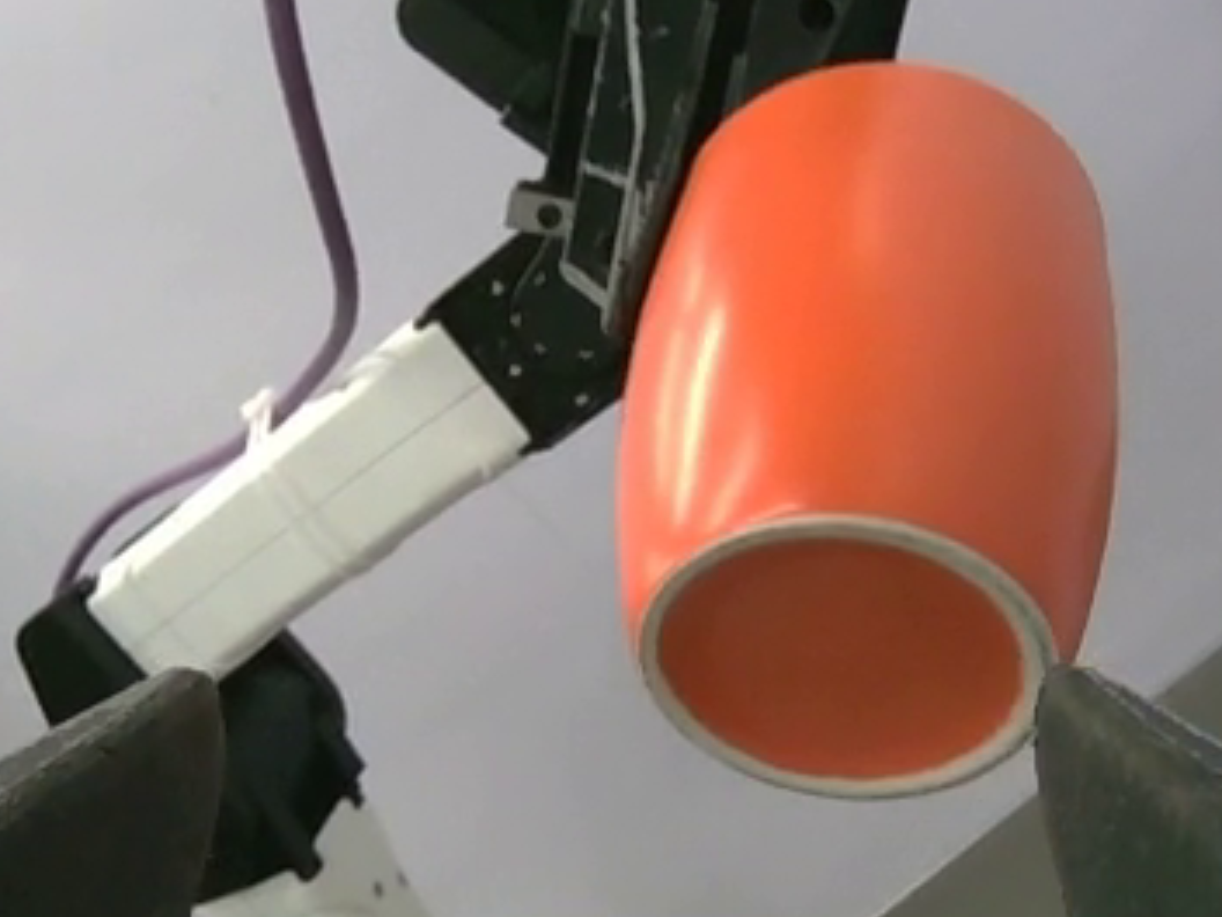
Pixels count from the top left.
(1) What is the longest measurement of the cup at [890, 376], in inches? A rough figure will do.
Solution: That's around 5 in.
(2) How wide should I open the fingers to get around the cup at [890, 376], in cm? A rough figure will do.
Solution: Best guess: 7 cm.
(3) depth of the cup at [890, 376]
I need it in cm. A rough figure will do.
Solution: Depth: 18 cm.
